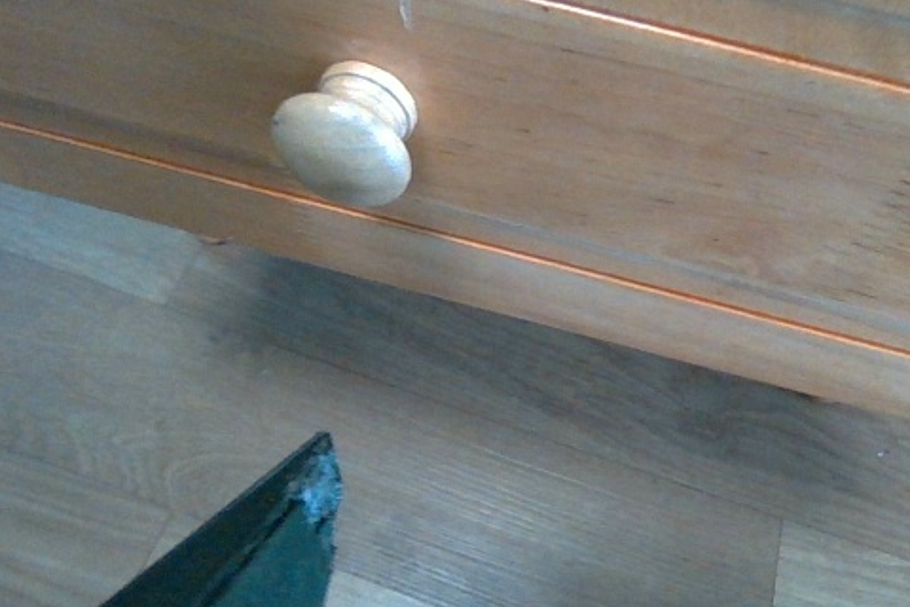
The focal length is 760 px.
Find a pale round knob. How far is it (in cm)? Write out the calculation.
Position in the image: (338, 135)
Edges: (300, 179), (411, 97)
Apparent size = √((411 - 300)² + (179 - 97)²) = 138 px
Actual size ≈ 2.6 cm
Depth = focal length × actual size / apparent size = 760 × 2.6 / 138 = 14.3 cm
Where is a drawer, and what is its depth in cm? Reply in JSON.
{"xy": [793, 192], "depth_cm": 13.8}
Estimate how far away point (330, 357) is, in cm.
48.3
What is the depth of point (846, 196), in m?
0.14
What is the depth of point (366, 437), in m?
0.46
